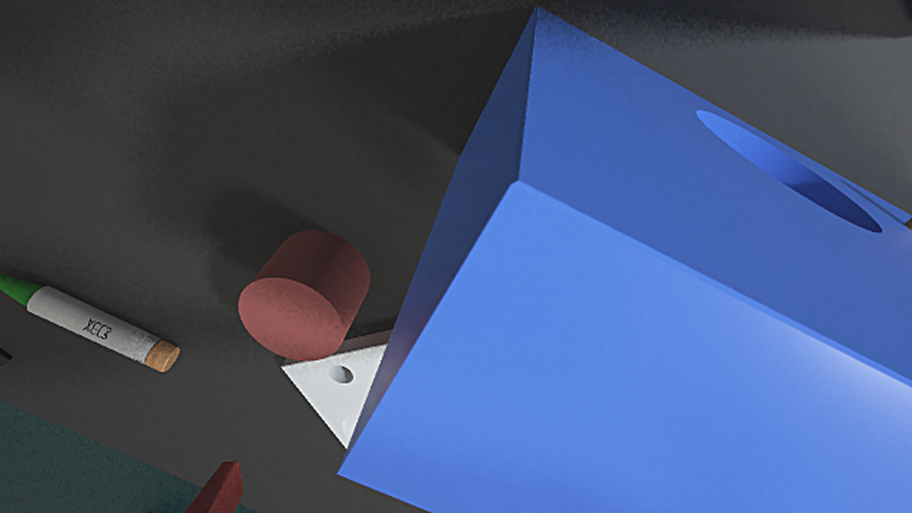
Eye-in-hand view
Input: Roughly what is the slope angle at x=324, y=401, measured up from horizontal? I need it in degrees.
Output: 0
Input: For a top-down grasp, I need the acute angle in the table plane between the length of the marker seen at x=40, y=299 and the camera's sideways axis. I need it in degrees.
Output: 29
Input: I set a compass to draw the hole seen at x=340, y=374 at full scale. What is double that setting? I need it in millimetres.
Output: 14
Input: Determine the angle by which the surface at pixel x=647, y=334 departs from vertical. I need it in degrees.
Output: 90
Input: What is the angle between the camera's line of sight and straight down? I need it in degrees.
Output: 35
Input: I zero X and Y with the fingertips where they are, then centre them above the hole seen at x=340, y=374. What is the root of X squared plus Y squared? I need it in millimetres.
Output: 89
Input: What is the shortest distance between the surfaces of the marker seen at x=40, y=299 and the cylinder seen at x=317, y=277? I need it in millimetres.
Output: 91
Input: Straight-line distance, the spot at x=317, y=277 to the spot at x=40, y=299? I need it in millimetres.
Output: 178
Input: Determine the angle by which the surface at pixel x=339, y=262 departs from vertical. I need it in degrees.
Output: 0
